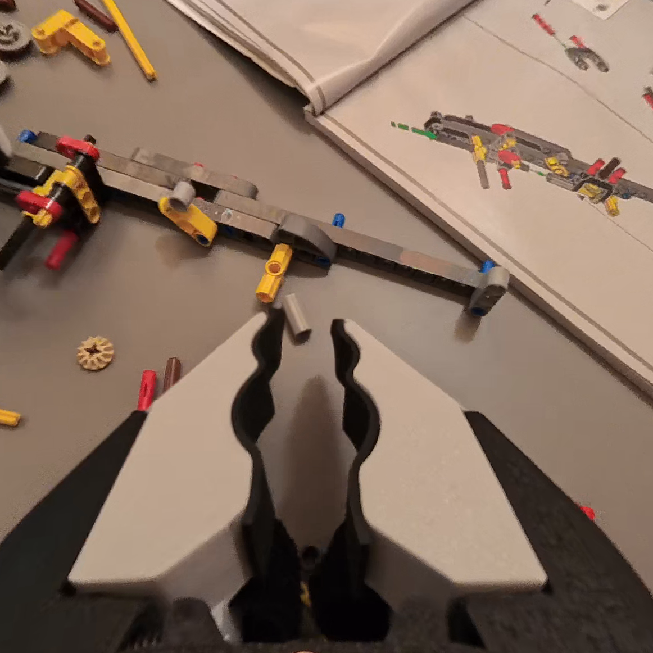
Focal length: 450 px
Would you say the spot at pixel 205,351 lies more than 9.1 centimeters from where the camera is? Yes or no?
Yes

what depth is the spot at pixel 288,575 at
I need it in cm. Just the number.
14.0

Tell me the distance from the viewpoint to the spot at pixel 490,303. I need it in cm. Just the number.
17.5

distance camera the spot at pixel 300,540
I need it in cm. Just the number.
14.5

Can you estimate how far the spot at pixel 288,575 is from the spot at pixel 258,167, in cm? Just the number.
16.6

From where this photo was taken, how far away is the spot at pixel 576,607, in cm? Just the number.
5.8

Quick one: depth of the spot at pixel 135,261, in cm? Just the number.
18.3

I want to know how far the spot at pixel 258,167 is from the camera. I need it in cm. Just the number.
20.7

